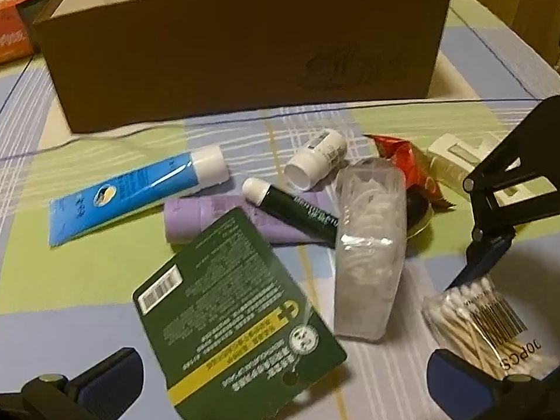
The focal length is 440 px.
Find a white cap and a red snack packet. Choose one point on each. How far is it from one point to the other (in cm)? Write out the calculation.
White cap: at (208, 161), depth ≈ 29.2 cm
Red snack packet: at (404, 153), depth ≈ 28.7 cm
Offset across the image ≈ 13.4 cm
Depth offset = 29.2 - 28.7 = 0.5 cm
Total distance = sqrt(offset across the image^2 + depth offset^2) = sqrt(13.4^2 + 0.5^2) = 13.4 cm
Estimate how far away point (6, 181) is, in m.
0.320
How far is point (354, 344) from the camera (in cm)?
23.8
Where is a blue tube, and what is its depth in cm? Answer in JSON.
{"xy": [95, 207], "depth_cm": 28.7}
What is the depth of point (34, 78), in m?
0.421
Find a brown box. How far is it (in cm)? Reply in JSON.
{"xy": [222, 19], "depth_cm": 29.4}
